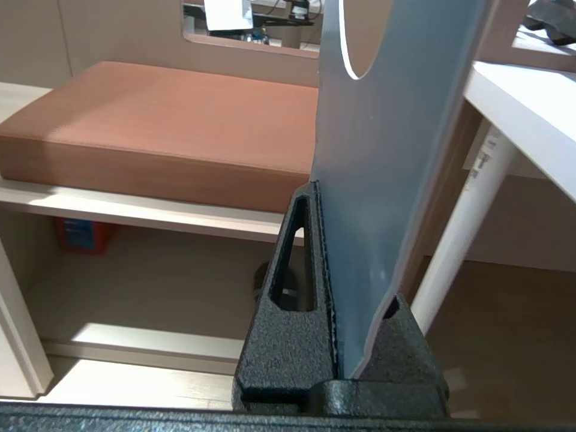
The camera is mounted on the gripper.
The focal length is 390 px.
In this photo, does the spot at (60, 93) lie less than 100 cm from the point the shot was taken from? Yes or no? Yes.
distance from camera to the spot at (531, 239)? About 123.8 cm.
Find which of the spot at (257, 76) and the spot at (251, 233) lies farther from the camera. The spot at (257, 76).
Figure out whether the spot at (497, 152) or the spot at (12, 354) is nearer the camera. The spot at (497, 152).
